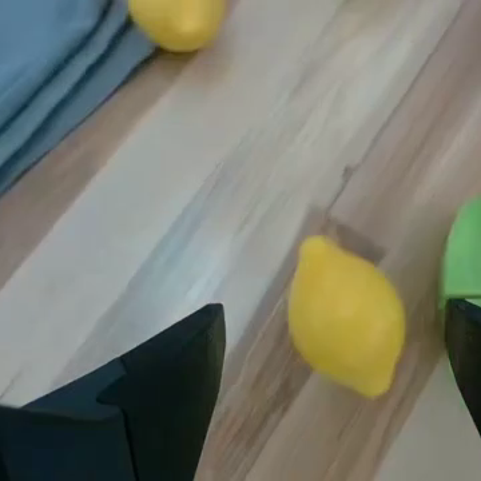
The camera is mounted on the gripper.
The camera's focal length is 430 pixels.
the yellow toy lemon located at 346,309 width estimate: 4.6 cm
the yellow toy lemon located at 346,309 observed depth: 15.3 cm
